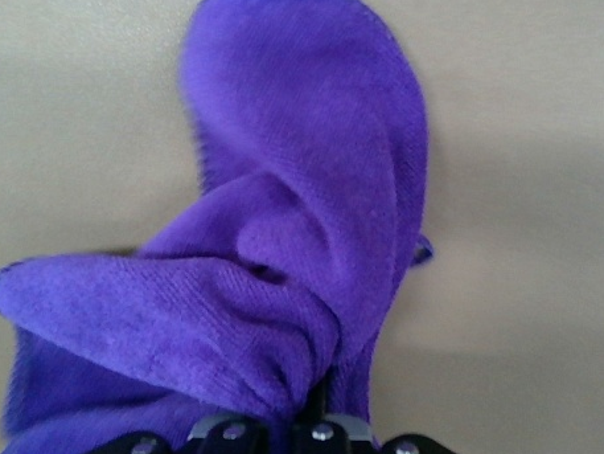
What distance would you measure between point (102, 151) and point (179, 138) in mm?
27

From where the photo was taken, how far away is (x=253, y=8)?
0.149 metres

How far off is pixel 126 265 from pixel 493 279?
0.122m

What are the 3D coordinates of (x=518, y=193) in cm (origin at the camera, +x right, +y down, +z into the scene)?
(7.2, -1.1, 16.5)

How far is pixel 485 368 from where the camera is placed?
18.4 centimetres

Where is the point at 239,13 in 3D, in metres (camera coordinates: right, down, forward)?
(-0.018, -0.063, 0.150)

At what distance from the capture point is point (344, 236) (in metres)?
0.148

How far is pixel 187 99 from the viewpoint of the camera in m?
0.167

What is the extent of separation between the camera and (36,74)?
172mm

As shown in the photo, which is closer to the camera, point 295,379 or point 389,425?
point 295,379

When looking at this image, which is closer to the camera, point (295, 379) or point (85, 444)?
point (295, 379)

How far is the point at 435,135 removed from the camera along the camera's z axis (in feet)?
0.535

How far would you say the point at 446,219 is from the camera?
0.558ft

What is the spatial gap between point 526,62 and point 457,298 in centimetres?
8.1

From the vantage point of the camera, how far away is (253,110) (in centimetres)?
14.8

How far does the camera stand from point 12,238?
0.621 ft

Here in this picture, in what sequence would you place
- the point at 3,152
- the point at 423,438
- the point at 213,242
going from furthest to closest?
the point at 3,152 → the point at 213,242 → the point at 423,438

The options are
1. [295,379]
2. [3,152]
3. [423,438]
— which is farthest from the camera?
[3,152]

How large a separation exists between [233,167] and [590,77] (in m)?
0.115

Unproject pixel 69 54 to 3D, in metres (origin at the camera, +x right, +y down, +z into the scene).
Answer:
(-0.076, -0.056, 0.169)

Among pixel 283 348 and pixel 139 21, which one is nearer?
pixel 283 348

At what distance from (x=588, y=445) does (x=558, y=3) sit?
0.158 meters

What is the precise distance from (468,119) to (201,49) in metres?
0.086
